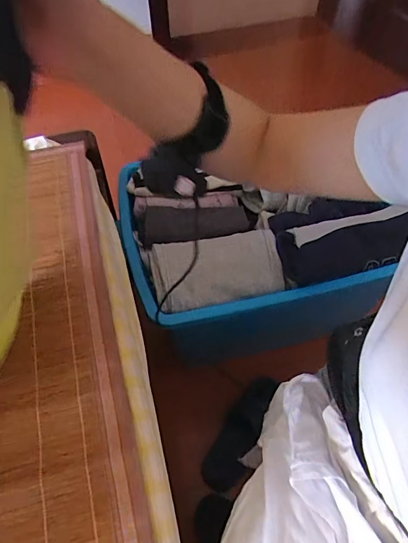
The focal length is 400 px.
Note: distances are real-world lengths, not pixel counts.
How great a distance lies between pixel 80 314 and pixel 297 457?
0.335 meters

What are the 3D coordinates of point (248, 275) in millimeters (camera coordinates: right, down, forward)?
(83, 8, 759)

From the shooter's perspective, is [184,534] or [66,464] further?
[184,534]

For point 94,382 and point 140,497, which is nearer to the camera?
point 140,497

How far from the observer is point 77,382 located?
50.0cm

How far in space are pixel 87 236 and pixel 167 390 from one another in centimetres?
48.0

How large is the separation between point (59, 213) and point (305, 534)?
55.8 cm

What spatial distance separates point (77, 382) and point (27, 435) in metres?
0.077

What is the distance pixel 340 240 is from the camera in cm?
76.4

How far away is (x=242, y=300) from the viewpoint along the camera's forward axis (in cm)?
73.0

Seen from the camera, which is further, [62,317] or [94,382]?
[62,317]

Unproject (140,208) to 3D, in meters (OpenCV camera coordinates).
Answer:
(-0.138, -0.136, 0.875)

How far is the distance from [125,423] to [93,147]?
561 mm

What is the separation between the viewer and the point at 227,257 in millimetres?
781

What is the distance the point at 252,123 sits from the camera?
1.282ft

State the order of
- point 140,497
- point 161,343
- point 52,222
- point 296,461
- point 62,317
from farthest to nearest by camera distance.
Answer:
point 161,343, point 52,222, point 62,317, point 296,461, point 140,497

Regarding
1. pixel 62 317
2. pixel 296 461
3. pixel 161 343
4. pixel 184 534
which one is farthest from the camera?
pixel 161 343

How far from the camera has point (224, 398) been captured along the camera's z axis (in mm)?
997

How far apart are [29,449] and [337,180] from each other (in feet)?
1.433

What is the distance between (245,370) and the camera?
0.999 m

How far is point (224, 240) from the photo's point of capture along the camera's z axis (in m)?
0.804

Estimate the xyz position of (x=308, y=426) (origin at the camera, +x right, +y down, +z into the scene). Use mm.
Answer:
(133, 199, 516)

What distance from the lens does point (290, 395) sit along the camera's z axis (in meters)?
0.563
